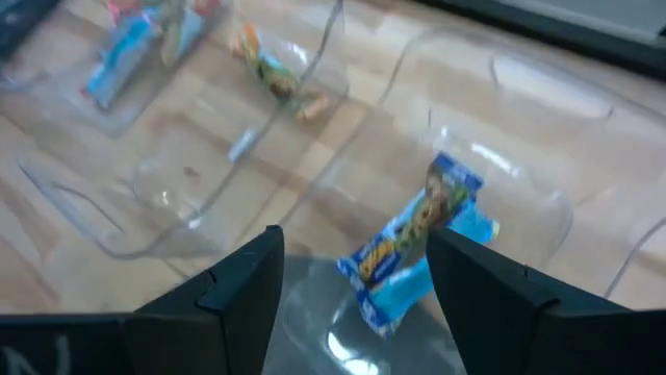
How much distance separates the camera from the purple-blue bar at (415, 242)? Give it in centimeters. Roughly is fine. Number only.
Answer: 26
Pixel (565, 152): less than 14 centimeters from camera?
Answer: Nope.
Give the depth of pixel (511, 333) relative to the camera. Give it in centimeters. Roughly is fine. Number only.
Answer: 7
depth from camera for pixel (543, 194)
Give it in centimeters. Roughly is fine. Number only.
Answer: 28
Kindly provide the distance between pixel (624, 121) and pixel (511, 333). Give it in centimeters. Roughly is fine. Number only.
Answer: 31
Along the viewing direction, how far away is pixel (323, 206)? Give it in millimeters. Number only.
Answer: 311
